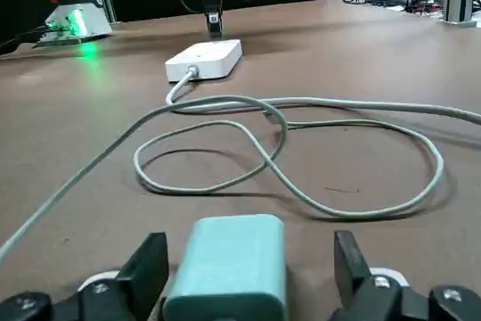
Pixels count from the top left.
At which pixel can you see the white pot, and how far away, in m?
I don't see any white pot in this image.
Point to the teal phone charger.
(x=228, y=269)
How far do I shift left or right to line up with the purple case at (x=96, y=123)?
I don't see a purple case.
